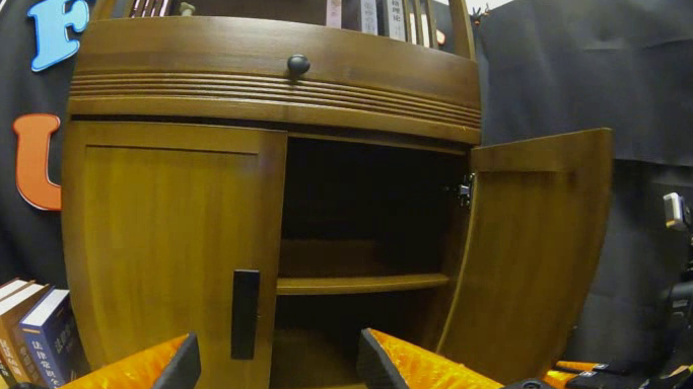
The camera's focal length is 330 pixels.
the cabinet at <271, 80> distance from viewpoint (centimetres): 33.1
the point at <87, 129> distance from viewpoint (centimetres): 26.7
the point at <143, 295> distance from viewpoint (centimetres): 32.0
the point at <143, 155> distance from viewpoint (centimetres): 29.8
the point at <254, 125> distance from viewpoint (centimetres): 33.8
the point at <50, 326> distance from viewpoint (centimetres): 28.0
